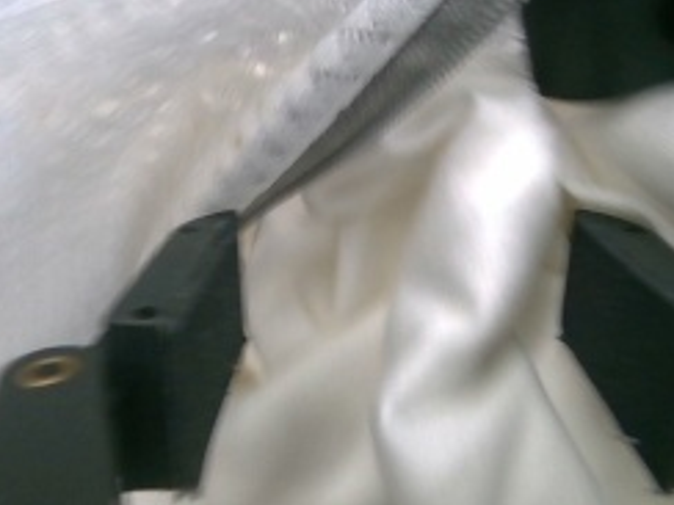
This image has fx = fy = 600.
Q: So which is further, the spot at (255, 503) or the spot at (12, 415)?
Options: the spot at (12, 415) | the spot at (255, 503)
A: the spot at (255, 503)
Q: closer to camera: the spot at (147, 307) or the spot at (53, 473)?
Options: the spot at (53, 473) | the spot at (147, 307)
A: the spot at (53, 473)
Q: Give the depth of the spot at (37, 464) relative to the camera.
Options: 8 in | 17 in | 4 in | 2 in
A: 2 in
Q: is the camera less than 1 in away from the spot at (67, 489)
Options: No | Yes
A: No
